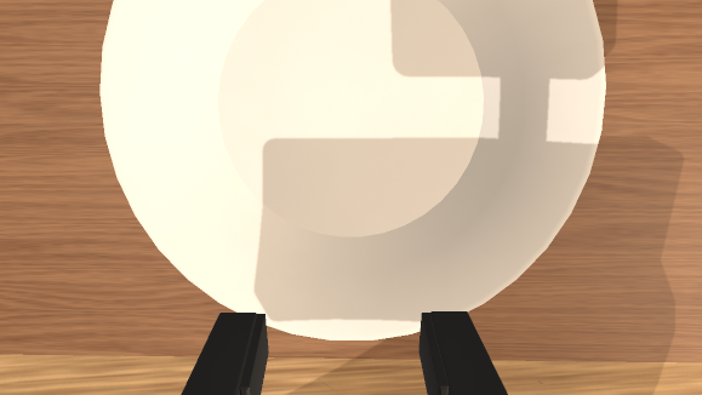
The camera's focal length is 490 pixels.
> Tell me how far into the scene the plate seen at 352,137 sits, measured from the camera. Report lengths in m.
0.227
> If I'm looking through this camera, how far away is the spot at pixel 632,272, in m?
0.245
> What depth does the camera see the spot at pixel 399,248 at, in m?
0.235
